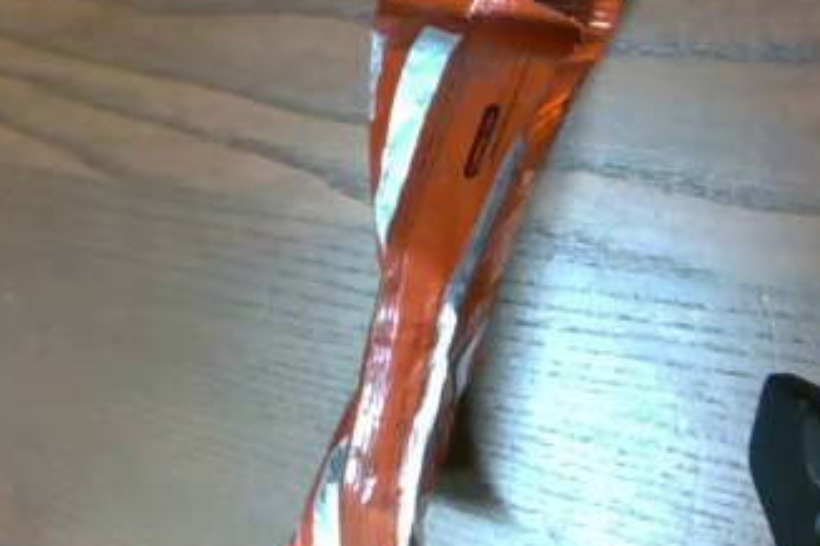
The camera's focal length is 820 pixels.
<question>Am I to the right of the orange snack bar, meaning I should slide left?
A) No
B) Yes</question>
<answer>A) No</answer>
<question>In the wrist camera's image, what's the vertical gap between the orange snack bar and the gripper's pointing direction?
A) down: 2.9 centimetres
B) up: 2.9 centimetres</question>
<answer>B) up: 2.9 centimetres</answer>
<question>How far does the arm still need to advance before the fingertips are even with the orange snack bar?
A) 32.3 centimetres
B) 8.3 centimetres
C) 16.3 centimetres</question>
<answer>B) 8.3 centimetres</answer>
